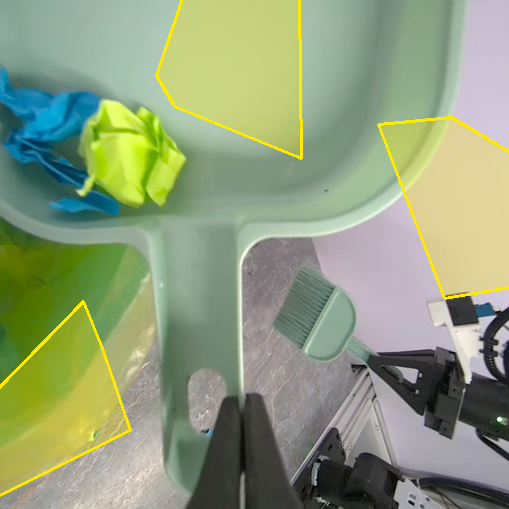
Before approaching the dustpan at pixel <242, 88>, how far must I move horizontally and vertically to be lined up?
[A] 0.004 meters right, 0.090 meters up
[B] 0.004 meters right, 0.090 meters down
[A]
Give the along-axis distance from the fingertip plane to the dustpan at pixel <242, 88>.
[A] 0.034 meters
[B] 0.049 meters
[B]
